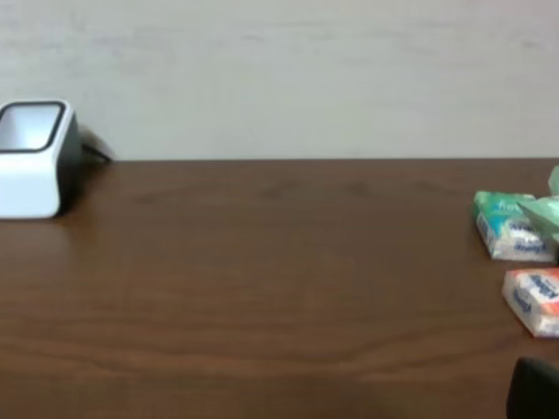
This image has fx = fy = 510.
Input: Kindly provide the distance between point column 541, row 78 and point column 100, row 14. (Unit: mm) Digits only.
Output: 485
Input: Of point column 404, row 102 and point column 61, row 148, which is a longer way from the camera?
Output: point column 404, row 102
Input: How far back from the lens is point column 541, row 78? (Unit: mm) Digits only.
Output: 585
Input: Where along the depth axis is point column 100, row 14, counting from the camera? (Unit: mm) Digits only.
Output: 535
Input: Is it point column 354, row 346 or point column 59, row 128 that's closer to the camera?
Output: point column 354, row 346
